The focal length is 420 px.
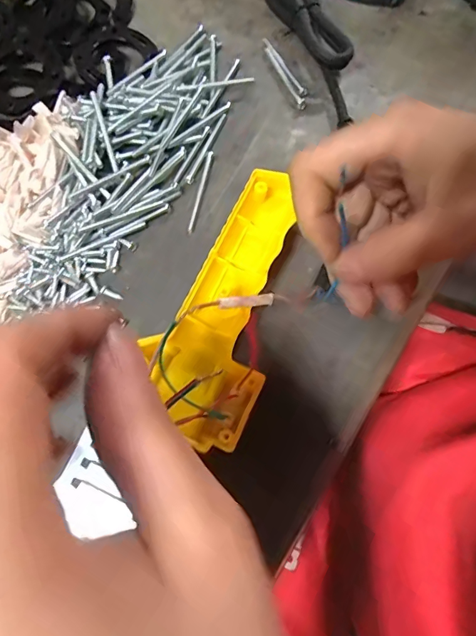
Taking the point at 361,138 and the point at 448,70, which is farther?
the point at 448,70

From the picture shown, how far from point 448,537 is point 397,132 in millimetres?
265

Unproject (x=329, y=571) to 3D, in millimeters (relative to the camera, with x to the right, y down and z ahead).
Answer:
(76, 210, 347)

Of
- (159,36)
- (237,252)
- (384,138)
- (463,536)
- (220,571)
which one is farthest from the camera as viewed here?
(159,36)

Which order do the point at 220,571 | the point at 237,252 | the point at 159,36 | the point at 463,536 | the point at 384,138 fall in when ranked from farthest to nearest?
1. the point at 159,36
2. the point at 463,536
3. the point at 237,252
4. the point at 384,138
5. the point at 220,571

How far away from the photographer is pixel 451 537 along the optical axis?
0.28 m

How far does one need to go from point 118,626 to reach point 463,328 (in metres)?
0.42

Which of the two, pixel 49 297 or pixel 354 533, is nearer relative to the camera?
pixel 49 297

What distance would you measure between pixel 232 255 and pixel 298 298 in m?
0.05

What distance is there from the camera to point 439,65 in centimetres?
30.3

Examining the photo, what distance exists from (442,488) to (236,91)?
12.56 inches

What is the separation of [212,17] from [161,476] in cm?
34.2

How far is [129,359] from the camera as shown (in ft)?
0.36

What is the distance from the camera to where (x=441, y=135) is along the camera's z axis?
160 millimetres

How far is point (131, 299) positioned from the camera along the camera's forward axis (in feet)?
0.82

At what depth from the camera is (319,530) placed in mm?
364

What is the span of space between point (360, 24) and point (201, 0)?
121 millimetres

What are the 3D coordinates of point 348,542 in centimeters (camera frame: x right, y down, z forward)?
(9.0, 18.3, 34.0)

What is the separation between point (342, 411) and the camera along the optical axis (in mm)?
235

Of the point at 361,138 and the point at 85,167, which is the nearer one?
the point at 361,138

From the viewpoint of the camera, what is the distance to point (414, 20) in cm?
31.0

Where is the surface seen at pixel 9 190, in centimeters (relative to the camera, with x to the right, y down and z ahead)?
(-13.9, -7.7, 25.5)

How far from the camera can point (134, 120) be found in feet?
0.89
